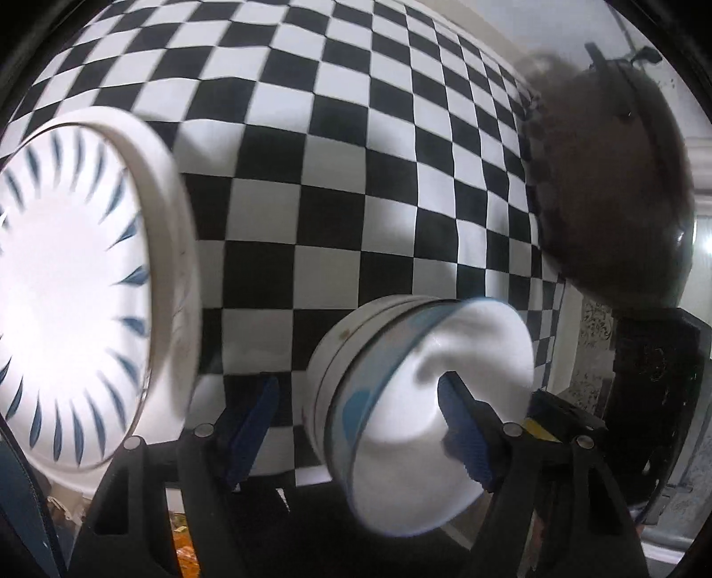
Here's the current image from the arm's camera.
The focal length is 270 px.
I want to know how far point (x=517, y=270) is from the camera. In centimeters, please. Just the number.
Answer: 25.0
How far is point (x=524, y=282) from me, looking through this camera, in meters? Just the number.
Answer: 0.259
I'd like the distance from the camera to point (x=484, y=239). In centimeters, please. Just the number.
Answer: 22.4
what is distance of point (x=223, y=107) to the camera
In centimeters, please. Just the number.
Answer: 12.5
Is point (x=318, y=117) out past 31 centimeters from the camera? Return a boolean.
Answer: false
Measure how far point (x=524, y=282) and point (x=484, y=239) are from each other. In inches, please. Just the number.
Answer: 3.3
